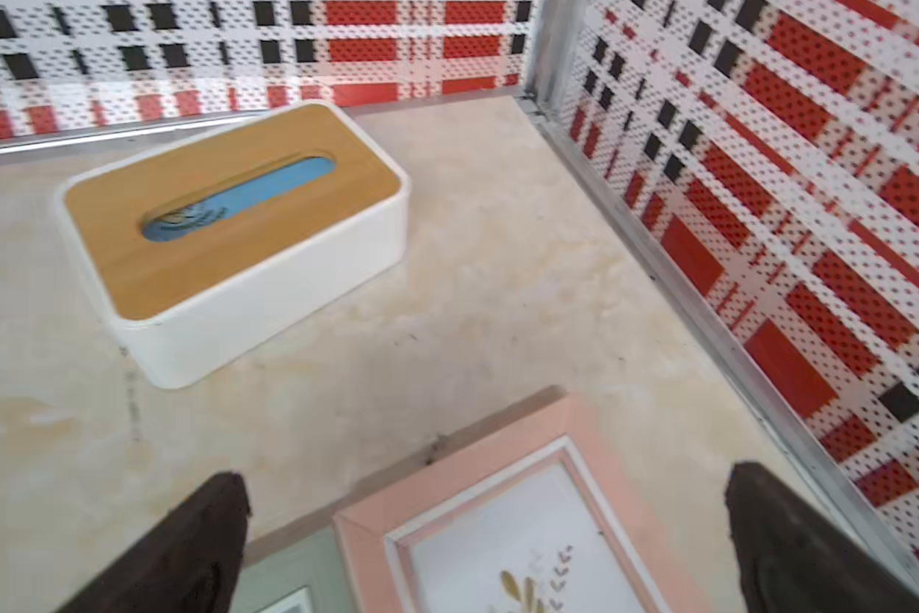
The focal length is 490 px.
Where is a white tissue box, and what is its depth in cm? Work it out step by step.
Location: (236, 238)
Opposite edges: (93, 304), (373, 140)
Span in pixels = sqrt((373 - 93)^2 + (304 - 140)^2) = 324 px
True span: about 19.1 cm
Distance from the camera = focal length * true span / span in pixels = 490 * 19.1 / 324 = 28.9 cm
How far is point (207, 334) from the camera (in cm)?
27.9
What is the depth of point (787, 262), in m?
0.38
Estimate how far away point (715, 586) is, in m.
0.26
